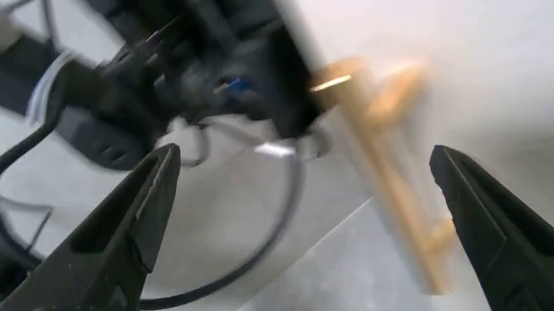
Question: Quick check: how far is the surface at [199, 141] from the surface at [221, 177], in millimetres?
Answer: Estimated: 100 mm.

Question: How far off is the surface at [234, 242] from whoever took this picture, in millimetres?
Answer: Roughly 812 mm from the viewpoint.

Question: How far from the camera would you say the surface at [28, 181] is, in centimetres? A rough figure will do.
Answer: I'd say 56 cm.

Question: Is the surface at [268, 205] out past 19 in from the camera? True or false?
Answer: True

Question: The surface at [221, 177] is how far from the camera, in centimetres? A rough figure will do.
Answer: Roughly 71 cm.

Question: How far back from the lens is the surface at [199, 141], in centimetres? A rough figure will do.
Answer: About 66 cm.

